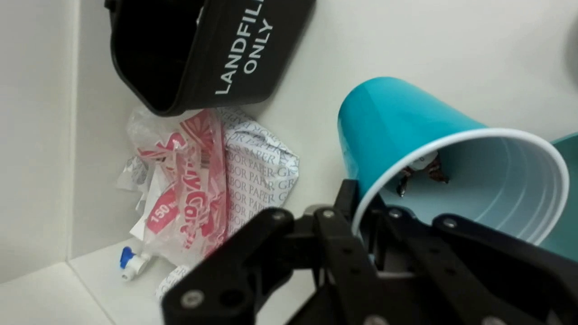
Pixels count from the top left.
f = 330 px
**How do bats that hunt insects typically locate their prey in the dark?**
They typically use echolocation, emitting sounds and listening for the returning echoes.

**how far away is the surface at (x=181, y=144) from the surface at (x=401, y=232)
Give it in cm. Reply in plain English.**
That's roughly 33.4 centimetres.

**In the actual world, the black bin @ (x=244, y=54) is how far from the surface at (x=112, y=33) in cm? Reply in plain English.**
~16.0 centimetres

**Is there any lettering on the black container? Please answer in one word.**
Yes

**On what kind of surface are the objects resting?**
A plain white surface

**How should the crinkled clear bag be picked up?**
Pinch a gathered fold of the bag firmly, since the thin material is flexible and may slip.

